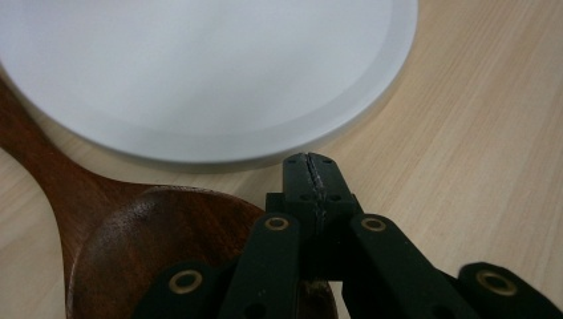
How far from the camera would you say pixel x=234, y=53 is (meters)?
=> Around 0.131 m.
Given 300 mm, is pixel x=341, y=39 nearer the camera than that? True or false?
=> True.
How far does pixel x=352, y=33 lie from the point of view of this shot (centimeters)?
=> Around 14.0 cm.
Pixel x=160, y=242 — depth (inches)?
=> Around 3.5 in.
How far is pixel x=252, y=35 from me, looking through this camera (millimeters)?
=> Around 135 mm.
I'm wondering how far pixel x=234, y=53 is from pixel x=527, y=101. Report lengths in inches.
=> Around 6.0 in.
